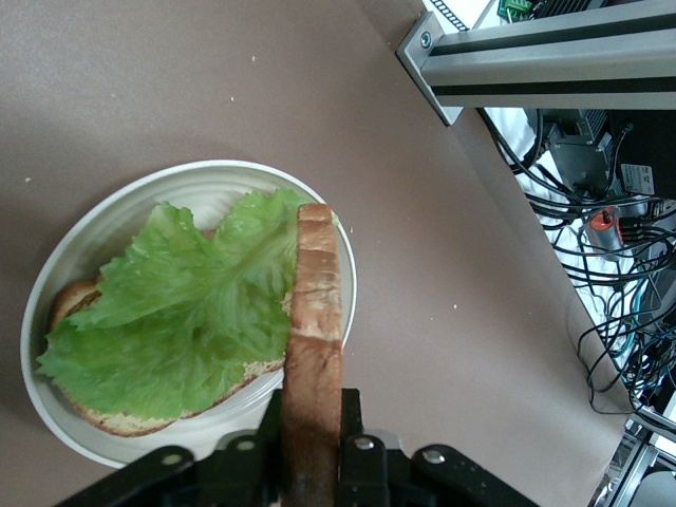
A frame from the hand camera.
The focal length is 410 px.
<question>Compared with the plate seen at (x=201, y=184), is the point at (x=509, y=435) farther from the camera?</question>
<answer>Yep</answer>
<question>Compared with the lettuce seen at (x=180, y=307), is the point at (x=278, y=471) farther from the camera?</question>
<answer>Nope</answer>
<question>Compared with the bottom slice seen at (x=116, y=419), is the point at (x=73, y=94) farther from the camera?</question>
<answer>Nope</answer>
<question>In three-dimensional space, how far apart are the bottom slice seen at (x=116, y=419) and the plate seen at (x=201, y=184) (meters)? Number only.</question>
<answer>0.140</answer>
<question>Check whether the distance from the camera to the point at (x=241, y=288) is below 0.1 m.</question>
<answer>Nope</answer>
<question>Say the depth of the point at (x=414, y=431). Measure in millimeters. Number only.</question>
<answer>463</answer>
